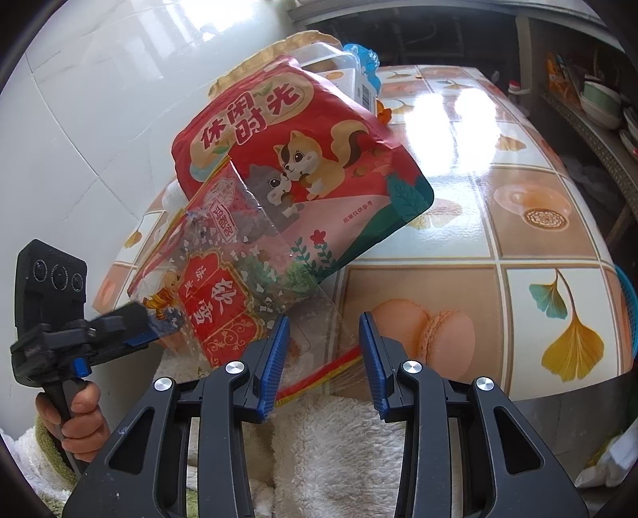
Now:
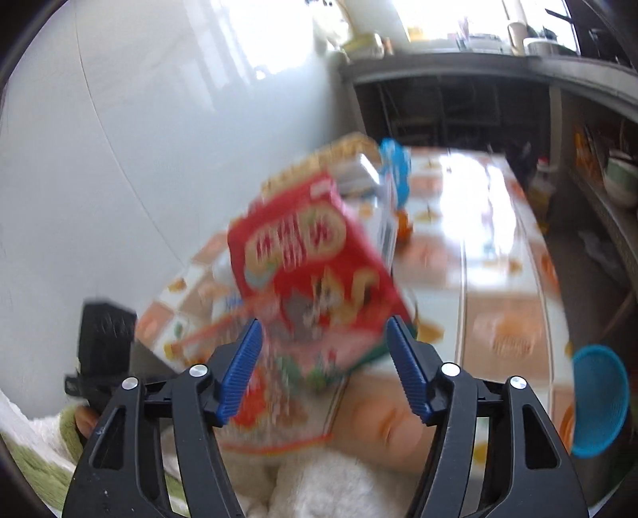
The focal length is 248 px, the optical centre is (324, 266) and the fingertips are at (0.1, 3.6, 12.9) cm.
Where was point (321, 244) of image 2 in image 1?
[283, 111]
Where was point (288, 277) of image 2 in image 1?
[243, 151]
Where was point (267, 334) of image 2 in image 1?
[222, 231]
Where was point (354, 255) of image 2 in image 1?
[327, 109]
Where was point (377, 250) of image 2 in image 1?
[358, 103]
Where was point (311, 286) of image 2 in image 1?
[275, 156]
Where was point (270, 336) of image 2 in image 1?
[226, 233]
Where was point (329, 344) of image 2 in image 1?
[311, 223]
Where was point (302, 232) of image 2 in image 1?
[258, 106]
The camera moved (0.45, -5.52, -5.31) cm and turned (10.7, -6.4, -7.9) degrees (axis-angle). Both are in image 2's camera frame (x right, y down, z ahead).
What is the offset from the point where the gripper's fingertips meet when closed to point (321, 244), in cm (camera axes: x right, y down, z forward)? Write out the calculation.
Same point in image 1: (283, 111)
Lens distortion: too large to triangulate
Estimated depth ≈ 20.1 cm
Right of the camera = (x − centre x) × depth ÷ focal length = (321 − 324) × 20.1 ÷ 248 = -0.2 cm
Down from the camera = (y − centre y) × depth ÷ focal length = (244 − 266) × 20.1 ÷ 248 = -1.8 cm
Offset = (right, down, depth) − fingertips = (-0.2, -1.8, 20.1) − (0.1, 3.6, 12.9) = (-0.3, -5.4, 7.2) cm
Is that point where the fingertips would close? no
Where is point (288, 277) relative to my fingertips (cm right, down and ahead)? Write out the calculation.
Same point in image 1: (243, 151)
Lens distortion: too large to triangulate
Estimated depth ≈ 20.4 cm
Right of the camera = (x − centre x) × depth ÷ focal length = (288 − 324) × 20.4 ÷ 248 = -3.0 cm
Down from the camera = (y − centre y) × depth ÷ focal length = (277 − 266) × 20.4 ÷ 248 = 0.9 cm
Offset = (right, down, depth) − fingertips = (-3.0, 0.9, 20.4) − (0.1, 3.6, 12.9) = (-3.1, -2.7, 7.5) cm
Is that point where the fingertips would close? no
